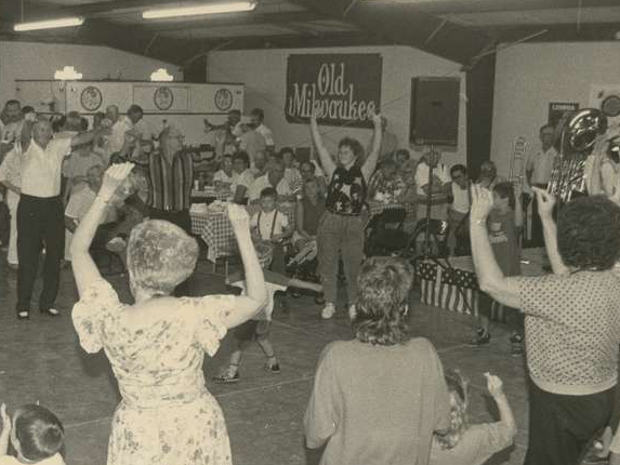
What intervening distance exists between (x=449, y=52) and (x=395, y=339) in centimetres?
1224

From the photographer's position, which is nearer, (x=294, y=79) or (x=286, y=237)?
(x=286, y=237)

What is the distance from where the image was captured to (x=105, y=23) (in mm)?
20173

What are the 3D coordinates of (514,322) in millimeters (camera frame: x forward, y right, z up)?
(8803, 1855, -831)

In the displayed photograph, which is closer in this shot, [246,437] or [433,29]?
[246,437]

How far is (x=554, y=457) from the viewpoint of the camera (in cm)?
384

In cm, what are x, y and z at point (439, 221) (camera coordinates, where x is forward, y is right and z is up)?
(1187, 159, 13)

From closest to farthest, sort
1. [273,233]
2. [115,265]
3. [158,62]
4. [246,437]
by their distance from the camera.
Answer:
[246,437]
[273,233]
[115,265]
[158,62]

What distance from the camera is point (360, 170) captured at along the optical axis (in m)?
8.80

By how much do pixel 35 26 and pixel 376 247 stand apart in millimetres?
9168

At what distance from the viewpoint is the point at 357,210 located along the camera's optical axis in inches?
345

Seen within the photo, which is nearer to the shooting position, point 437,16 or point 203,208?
point 203,208

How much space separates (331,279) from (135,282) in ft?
20.0

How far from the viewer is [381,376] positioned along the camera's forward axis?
3013 mm

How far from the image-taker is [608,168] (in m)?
4.76

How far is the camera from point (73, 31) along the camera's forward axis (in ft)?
66.2

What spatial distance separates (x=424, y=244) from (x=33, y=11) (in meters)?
9.68

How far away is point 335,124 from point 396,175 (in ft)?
23.8

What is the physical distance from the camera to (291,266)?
32.4ft

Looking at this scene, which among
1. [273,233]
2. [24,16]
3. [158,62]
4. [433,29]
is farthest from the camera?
[158,62]

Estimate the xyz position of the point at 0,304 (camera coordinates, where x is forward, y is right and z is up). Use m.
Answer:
(8.81, -2.97, -0.69)

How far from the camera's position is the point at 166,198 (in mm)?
10160

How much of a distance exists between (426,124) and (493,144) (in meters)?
1.37
